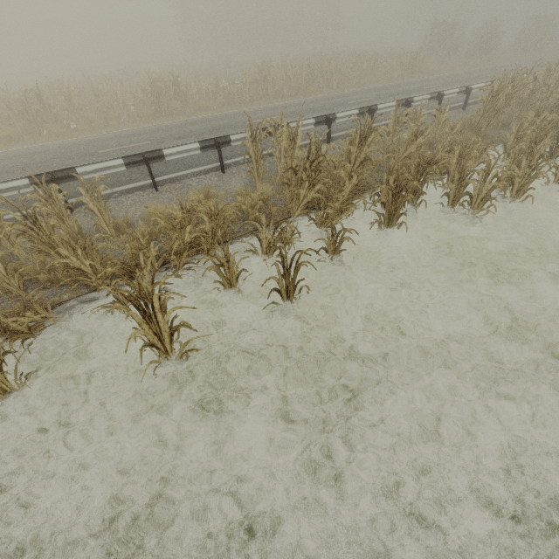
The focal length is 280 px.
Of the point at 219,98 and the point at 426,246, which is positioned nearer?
the point at 426,246

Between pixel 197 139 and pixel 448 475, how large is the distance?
454 inches

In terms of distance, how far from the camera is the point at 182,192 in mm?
7508

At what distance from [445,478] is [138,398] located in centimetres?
403

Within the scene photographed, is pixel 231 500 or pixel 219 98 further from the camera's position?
pixel 219 98

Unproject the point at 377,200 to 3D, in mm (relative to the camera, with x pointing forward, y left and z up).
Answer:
(5629, -1979, 1592)

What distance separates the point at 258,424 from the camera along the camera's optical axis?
368cm

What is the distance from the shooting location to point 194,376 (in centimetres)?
425

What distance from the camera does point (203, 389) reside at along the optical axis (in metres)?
4.09

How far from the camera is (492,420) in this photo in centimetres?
358

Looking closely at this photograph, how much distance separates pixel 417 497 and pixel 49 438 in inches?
179

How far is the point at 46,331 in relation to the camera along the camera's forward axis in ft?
15.1

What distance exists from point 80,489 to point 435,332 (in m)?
5.31

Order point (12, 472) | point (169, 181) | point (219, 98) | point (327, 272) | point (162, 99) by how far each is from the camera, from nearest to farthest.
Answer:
point (12, 472) < point (327, 272) < point (169, 181) < point (162, 99) < point (219, 98)

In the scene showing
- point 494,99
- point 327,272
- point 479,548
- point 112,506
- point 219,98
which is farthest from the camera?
point 219,98

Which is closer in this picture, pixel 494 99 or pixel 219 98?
pixel 494 99

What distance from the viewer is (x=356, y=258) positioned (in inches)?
246

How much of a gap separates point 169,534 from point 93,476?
46.8 inches

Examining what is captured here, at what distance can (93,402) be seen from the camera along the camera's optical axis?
400 centimetres

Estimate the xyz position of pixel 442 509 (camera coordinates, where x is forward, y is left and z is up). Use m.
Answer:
(2.94, -1.72, -2.42)

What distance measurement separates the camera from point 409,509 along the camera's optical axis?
2955mm
